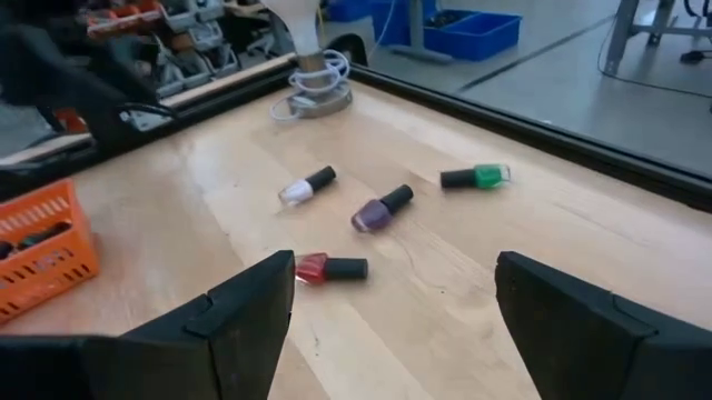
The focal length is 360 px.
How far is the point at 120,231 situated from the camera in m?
0.38

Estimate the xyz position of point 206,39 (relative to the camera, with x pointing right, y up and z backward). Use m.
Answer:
(-0.809, 0.860, -1.903)

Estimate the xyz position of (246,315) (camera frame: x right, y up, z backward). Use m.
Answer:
(-0.022, -0.023, -0.071)

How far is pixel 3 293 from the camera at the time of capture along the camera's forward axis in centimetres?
28.6

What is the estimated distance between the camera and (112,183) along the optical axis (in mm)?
464

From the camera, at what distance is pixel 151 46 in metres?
0.36

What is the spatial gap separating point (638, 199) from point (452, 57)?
284.3cm

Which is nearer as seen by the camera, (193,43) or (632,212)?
(632,212)

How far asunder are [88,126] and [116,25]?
158.6cm

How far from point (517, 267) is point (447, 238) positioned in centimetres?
20.5

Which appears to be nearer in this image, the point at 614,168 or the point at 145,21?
the point at 614,168

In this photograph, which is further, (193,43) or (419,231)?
(193,43)

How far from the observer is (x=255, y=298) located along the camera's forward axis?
7.5 centimetres

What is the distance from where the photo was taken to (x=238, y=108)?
59.6 centimetres

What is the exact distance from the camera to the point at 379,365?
221mm

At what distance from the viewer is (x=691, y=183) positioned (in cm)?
27.3

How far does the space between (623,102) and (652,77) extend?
0.39 metres
